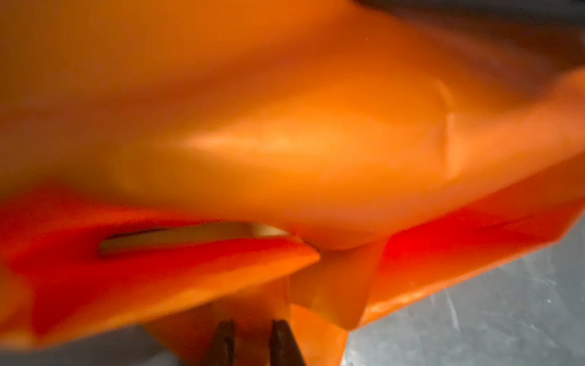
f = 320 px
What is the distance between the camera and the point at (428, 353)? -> About 14.0 cm from the camera.
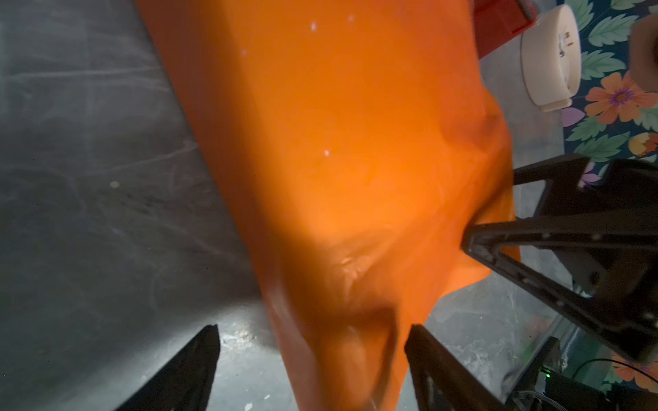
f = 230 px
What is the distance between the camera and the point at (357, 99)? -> About 6.1 cm from the camera.
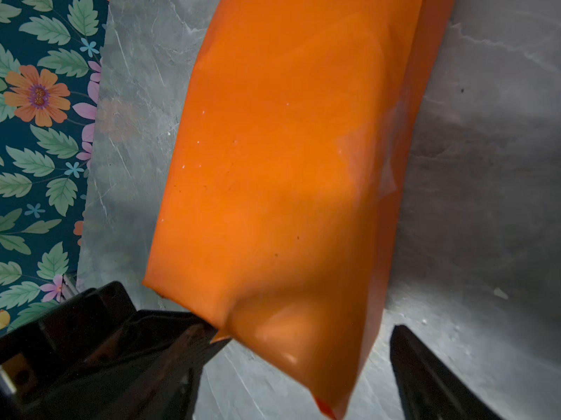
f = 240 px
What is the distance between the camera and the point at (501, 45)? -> About 11.6 cm from the camera.
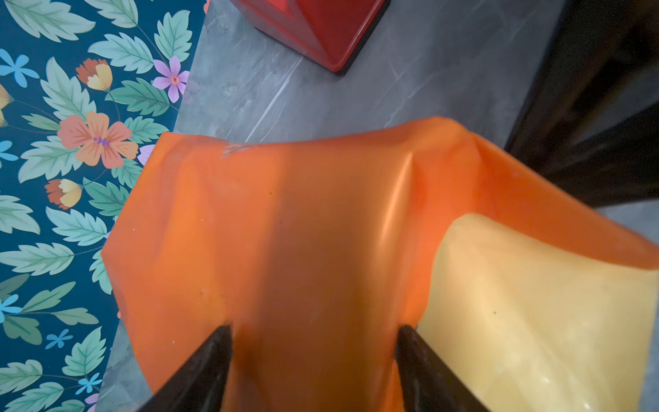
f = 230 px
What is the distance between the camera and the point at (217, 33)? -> About 31.9 cm from the camera.
